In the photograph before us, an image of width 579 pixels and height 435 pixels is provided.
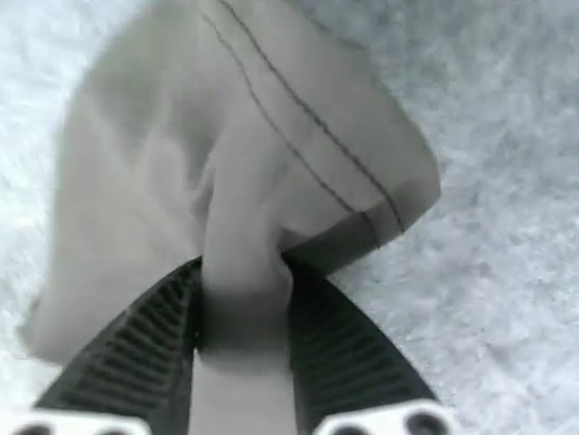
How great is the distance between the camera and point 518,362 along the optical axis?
0.17m

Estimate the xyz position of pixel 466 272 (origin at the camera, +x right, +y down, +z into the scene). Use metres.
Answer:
(0.060, 0.019, 0.169)

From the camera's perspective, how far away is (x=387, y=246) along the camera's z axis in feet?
0.58

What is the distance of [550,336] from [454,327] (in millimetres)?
30

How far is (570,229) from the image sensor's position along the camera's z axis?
0.504ft

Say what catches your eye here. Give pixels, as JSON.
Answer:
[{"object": "olive shirt", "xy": [211, 133]}]

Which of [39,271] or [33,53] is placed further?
[39,271]

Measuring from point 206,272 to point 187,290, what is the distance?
14 millimetres

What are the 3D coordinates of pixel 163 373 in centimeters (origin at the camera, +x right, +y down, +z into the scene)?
(-2.3, 2.9, 9.1)

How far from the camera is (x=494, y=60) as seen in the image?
5.79 inches

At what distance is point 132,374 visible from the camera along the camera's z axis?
8.9 centimetres

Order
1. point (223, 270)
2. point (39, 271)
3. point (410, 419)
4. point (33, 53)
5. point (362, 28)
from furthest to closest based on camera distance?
point (39, 271), point (33, 53), point (362, 28), point (223, 270), point (410, 419)

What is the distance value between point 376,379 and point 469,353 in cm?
10.3

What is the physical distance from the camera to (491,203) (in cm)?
15.9

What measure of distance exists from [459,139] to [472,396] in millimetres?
96

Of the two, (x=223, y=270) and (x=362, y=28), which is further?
(x=362, y=28)

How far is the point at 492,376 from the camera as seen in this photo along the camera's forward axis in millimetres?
179

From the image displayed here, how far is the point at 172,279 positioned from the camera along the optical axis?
12.1 centimetres
